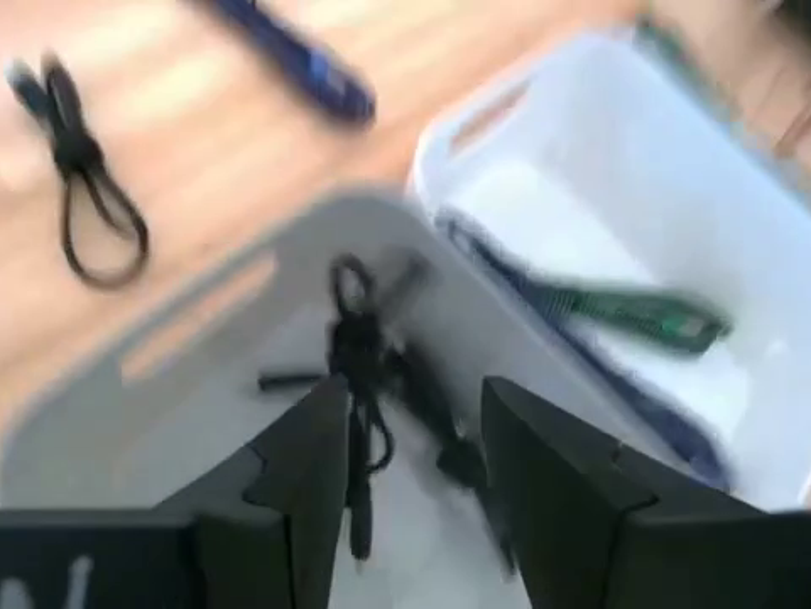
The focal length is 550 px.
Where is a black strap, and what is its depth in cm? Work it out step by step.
Position in the image: (51, 98)
Opposite edges: (17, 65), (126, 283)
Span in the image = √((126 − 17)² + (283 − 65)²) = 244 px
Real span ≈ 10.6 cm
Distance from the camera = focal length × real span ÷ span in the image = 550 × 10.6 ÷ 244 = 23.9 cm
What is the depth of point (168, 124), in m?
0.256
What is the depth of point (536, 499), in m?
0.081
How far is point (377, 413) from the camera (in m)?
0.217
